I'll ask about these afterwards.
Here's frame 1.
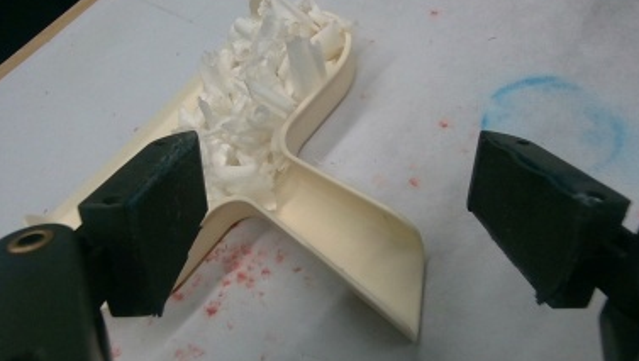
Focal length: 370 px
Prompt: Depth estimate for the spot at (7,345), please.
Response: Roughly 0.049 m from the viewpoint.

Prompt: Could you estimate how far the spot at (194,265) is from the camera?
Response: Looks like 0.152 m.

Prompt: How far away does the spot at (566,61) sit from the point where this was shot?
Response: 0.148 m.

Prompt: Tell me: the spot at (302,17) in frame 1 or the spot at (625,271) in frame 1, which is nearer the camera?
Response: It's the spot at (625,271) in frame 1.

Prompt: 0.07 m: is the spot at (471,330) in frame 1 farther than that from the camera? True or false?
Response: True.

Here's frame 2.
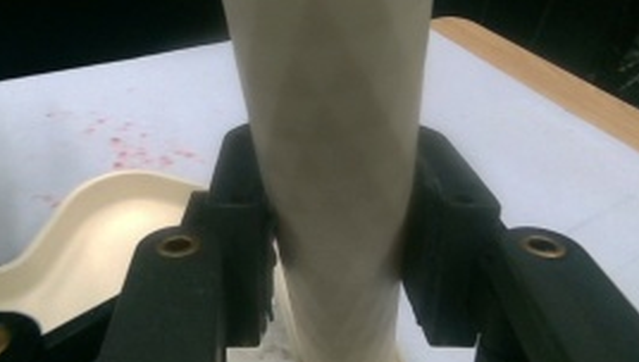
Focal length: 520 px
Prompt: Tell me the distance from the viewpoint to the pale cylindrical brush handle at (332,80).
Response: Depth: 0.061 m.

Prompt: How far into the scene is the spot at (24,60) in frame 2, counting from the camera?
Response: 0.461 m, roughly.

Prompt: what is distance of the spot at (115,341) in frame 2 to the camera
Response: 0.055 m, roughly.

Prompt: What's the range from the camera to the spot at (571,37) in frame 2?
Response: About 1.366 m from the camera.

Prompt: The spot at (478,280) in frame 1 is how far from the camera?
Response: Looks like 0.118 m.

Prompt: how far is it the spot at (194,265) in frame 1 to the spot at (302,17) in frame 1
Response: approx 0.123 m

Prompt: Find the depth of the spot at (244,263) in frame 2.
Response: 0.079 m.

